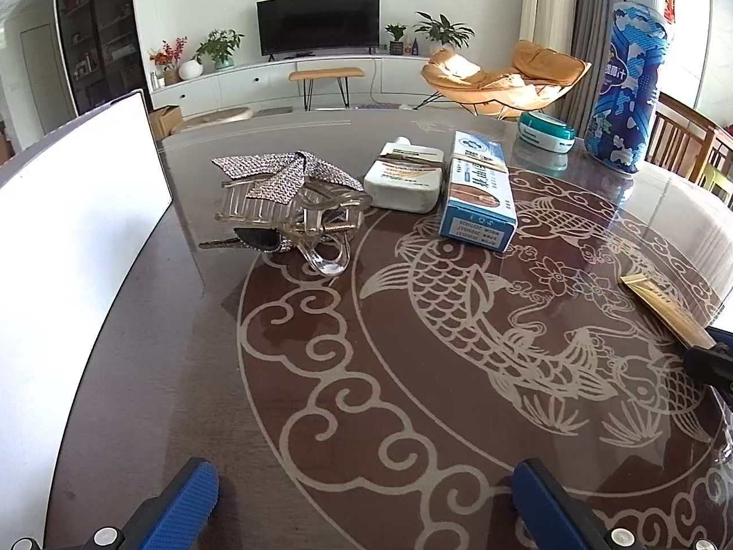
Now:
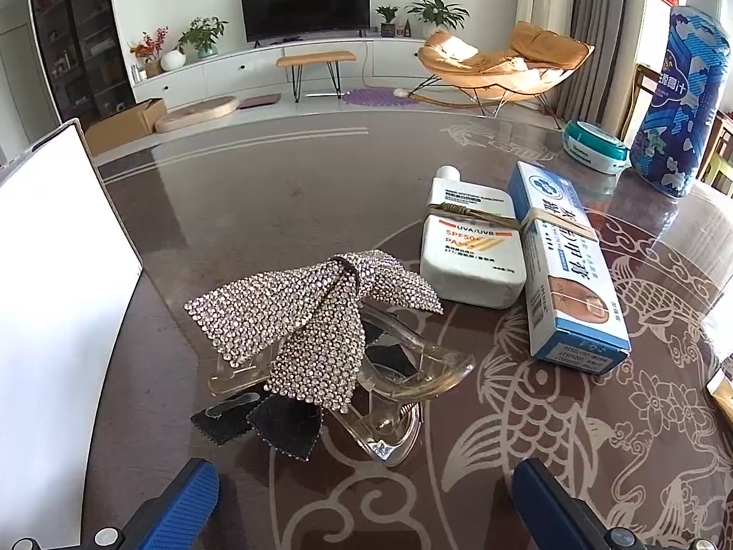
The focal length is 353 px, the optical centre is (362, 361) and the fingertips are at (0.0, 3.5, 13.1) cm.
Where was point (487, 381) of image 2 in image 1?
[403, 246]
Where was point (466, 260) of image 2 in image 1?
[395, 181]
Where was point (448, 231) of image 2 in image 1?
[387, 168]
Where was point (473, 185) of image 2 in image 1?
[416, 146]
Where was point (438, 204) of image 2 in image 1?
[383, 154]
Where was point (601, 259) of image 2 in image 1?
[505, 182]
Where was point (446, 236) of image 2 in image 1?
[384, 170]
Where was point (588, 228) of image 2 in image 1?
[500, 166]
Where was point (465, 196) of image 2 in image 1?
[407, 152]
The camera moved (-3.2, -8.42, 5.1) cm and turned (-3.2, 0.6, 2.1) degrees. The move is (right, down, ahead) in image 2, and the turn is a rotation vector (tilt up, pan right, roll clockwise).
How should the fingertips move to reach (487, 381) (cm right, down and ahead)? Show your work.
In image 1: (403, 246)
Lens distortion: small
Without the rotation = (403, 246) rotated by (3.2, -0.6, -2.1) degrees = (395, 223)
Disparity in y = 223 - 381 = -158 px
Pixels from centre = 223 - 361 = -138 px
Depth = (focal length * move down - pixels from centre * move ahead) / disparity = (353 * (-8.42) - (-138) * 5.1) / (-158) = (-2972.26 - (-703.8)) / (-158) = -2268.46 / (-158) = 14.4 cm
Right of the camera ~ 5.4 cm
Down from the camera ~ 0.8 cm
Offset = (right, down, depth) - fingertips = (5.4, 0.8, 14.4) - (0.0, 3.5, 13.1) = (5.4, -2.7, 1.3) cm
Would closing now pinch that exact spot? no
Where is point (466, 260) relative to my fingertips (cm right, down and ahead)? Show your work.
In image 1: (395, 181)
Lens distortion: too large to triangulate
Depth ~ 14.8 cm
Right of the camera ~ 4.6 cm
Down from the camera ~ -4.5 cm
Offset = (right, down, depth) - fingertips = (4.6, -4.5, 14.8) - (0.0, 3.5, 13.1) = (4.6, -8.0, 1.7) cm
Would closing now pinch that exact spot? no
